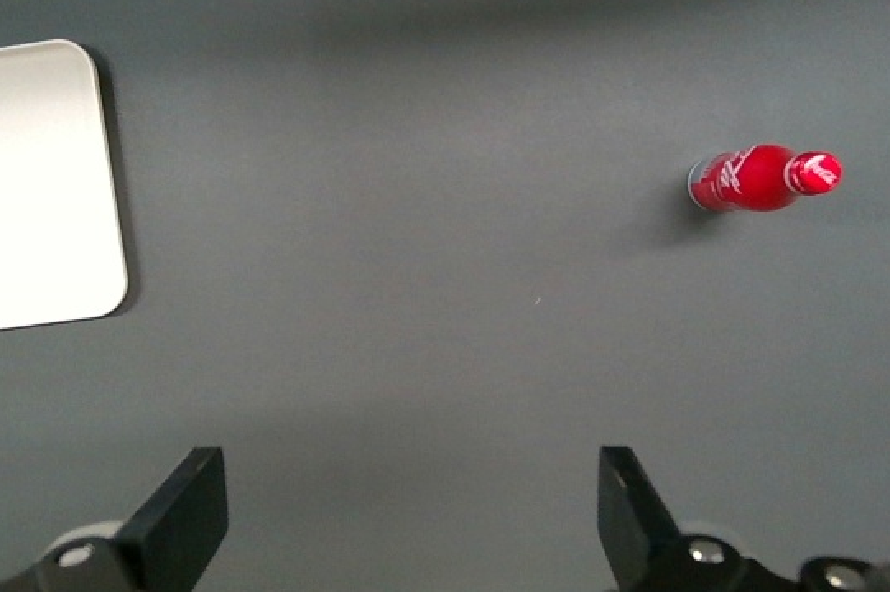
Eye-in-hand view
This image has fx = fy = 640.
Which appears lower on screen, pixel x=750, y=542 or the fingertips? pixel x=750, y=542
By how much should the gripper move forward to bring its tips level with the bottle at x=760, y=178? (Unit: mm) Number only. 309
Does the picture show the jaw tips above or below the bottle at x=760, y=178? below
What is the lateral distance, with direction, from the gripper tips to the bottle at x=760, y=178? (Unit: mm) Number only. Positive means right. +235
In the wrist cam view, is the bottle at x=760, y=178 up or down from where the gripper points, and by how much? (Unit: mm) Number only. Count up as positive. +59
